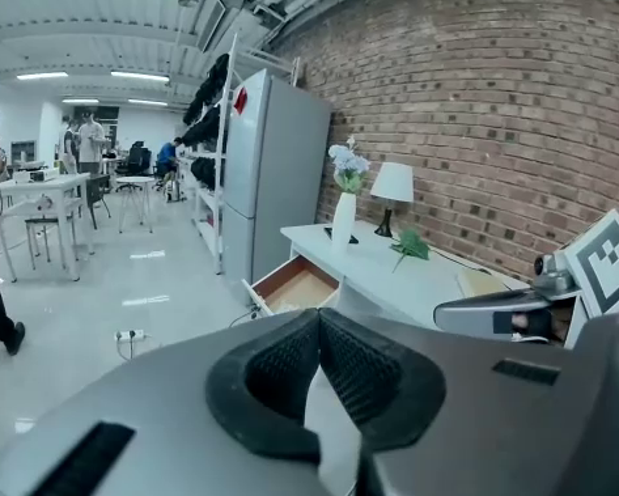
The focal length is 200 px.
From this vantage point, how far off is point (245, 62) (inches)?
44.7
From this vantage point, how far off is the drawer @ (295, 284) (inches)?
36.6
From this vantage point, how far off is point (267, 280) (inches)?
34.2
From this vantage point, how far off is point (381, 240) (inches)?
35.2
